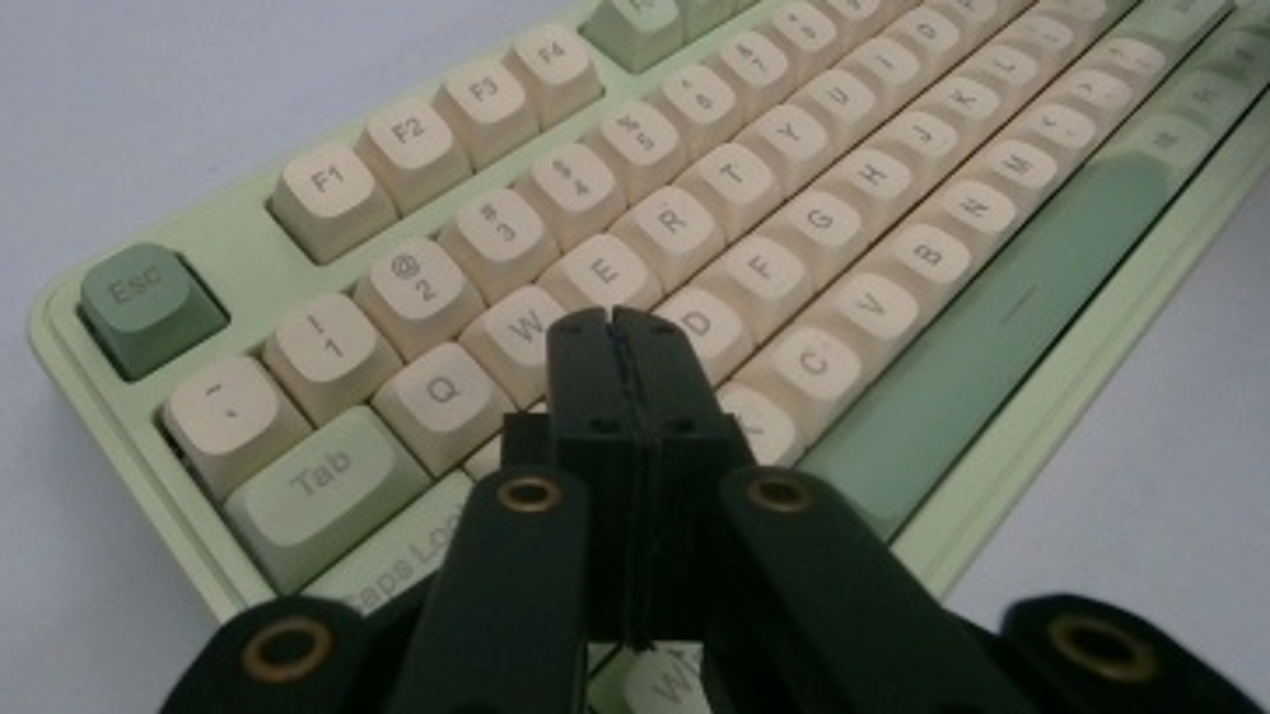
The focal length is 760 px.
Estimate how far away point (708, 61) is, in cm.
17.2
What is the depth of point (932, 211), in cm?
15.6
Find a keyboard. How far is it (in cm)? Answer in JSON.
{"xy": [876, 145], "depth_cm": 16.5}
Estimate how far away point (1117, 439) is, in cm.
15.9
